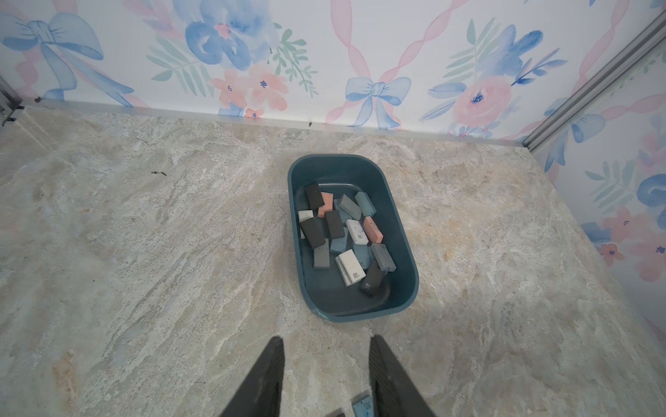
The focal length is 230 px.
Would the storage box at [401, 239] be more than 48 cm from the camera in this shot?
no
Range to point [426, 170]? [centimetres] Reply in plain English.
The distance between the lens and point [426, 170] is 52.4 cm.
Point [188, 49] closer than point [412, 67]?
yes
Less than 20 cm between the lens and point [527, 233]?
no
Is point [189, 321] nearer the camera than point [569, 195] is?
yes
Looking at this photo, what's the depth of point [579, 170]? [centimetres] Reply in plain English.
From the viewpoint of this photo, point [579, 170] is 58.6 cm away.
